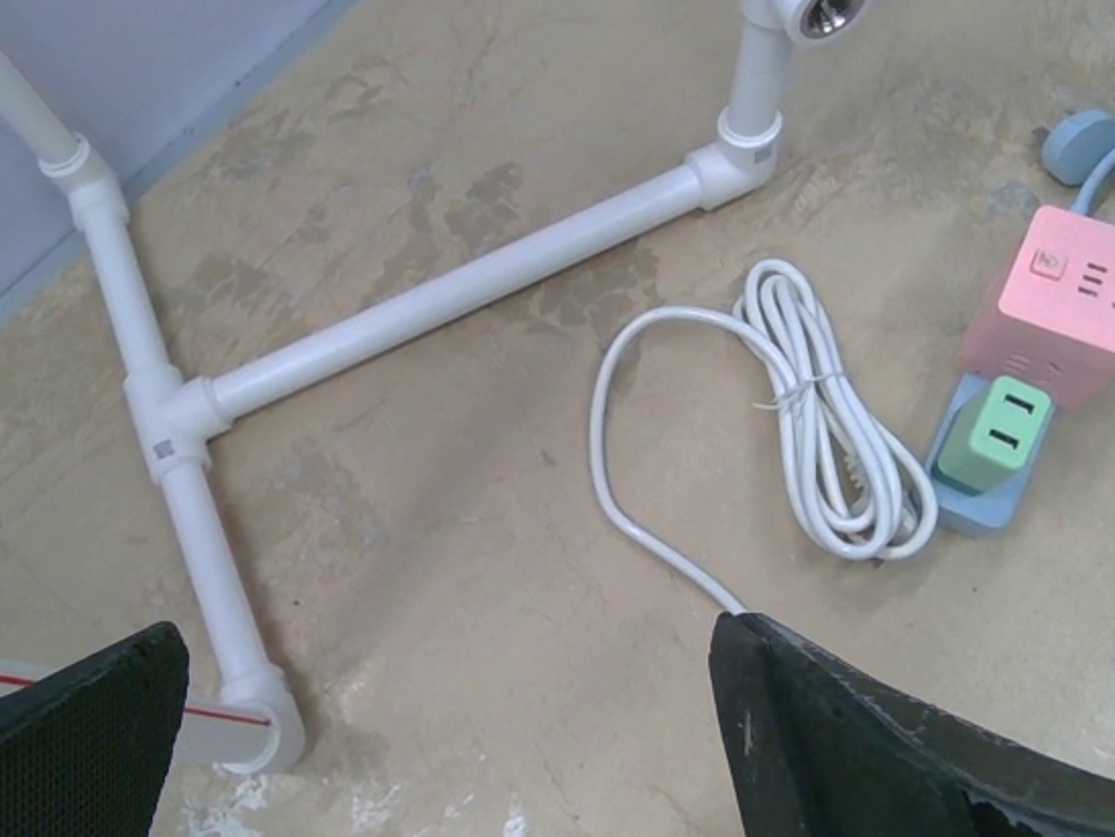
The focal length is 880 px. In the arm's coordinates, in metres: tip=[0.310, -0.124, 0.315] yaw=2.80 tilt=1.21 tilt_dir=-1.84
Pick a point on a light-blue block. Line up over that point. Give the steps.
Light-blue block: at (971, 514)
Going straight down, the gripper lands at: (597, 752)
Error right in the image ~ 0.181 m
Error up in the image ~ 0.102 m
Image right, in the arm's axes = (cos(yaw), sin(yaw)) = (cos(2.80), sin(2.80)) = (-0.942, 0.335)
Image up, in the arm's axes = (-sin(yaw), cos(yaw)) = (-0.335, -0.942)
Move = error right * image right + error up * image up = 0.181 * (-0.942, 0.335) + 0.102 * (-0.335, -0.942) = (-0.205, -0.035) m
New position = tip + move = (0.310, -0.124) + (-0.205, -0.035) = (0.105, -0.159) m
Distance to move = sqrt((-0.205)**2 + (-0.035)**2) = 0.208 m
Lined up before the move (within 0.02 m)? 0.208 >= 0.02, so no
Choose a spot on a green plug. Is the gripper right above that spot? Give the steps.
Green plug: at (981, 457)
Going straight down, the gripper lands at: (597, 752)
Error right in the image ~ 0.173 m
Error up in the image ~ 0.113 m
Image right, in the arm's axes = (cos(yaw), sin(yaw)) = (cos(2.80), sin(2.80)) = (-0.942, 0.335)
Image up, in the arm's axes = (-sin(yaw), cos(yaw)) = (-0.335, -0.942)
Move = error right * image right + error up * image up = 0.173 * (-0.942, 0.335) + 0.113 * (-0.335, -0.942) = (-0.201, -0.048) m
New position = tip + move = (0.310, -0.124) + (-0.201, -0.048) = (0.109, -0.172) m
Distance to move = sqrt((-0.201)**2 + (-0.048)**2) = 0.207 m
Lined up (within 0.02 m)? 0.207 >= 0.02, so no
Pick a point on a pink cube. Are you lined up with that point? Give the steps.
Pink cube: at (1061, 326)
Going straight down, the gripper lands at: (597, 752)
Error right in the image ~ 0.209 m
Error up in the image ~ 0.164 m
Image right, in the arm's axes = (cos(yaw), sin(yaw)) = (cos(2.80), sin(2.80)) = (-0.942, 0.335)
Image up, in the arm's axes = (-sin(yaw), cos(yaw)) = (-0.335, -0.942)
Move = error right * image right + error up * image up = 0.209 * (-0.942, 0.335) + 0.164 * (-0.335, -0.942) = (-0.252, -0.084) m
New position = tip + move = (0.310, -0.124) + (-0.252, -0.084) = (0.058, -0.208) m
Distance to move = sqrt((-0.252)**2 + (-0.084)**2) = 0.266 m
Lined up (within 0.02 m)? 0.266 >= 0.02, so no
